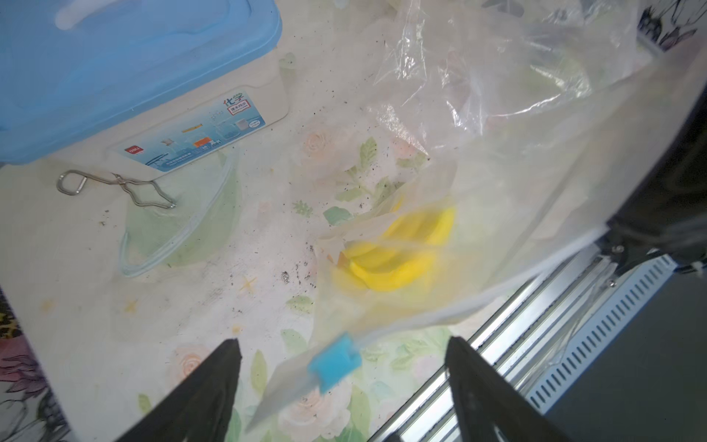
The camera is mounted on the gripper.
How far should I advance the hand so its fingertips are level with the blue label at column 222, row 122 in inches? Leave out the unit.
12.5
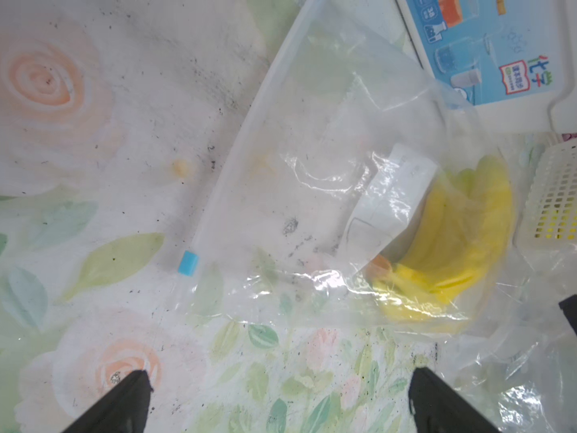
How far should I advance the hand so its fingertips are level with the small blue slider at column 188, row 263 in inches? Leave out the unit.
3.9
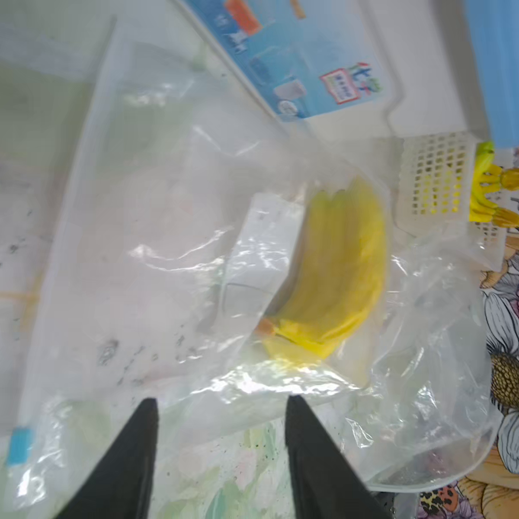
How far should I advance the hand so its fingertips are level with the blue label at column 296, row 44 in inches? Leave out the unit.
6.8
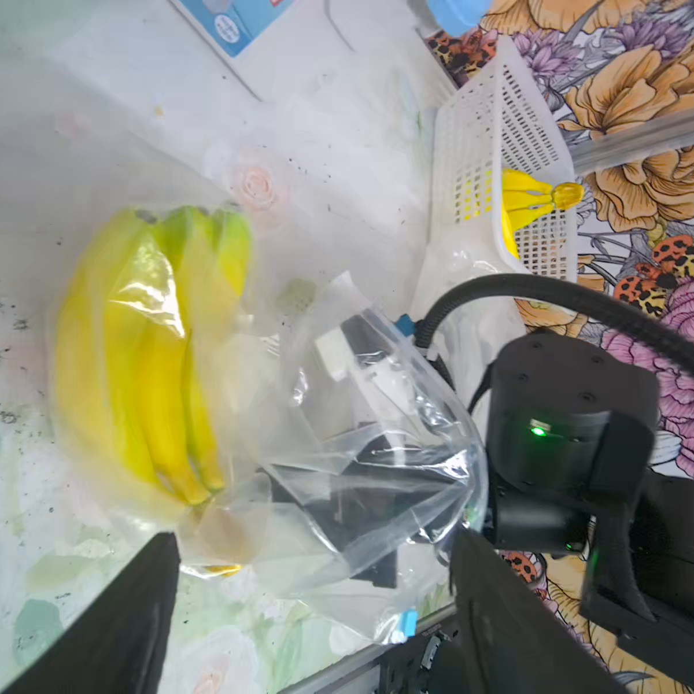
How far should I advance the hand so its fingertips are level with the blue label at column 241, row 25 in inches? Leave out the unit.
10.4
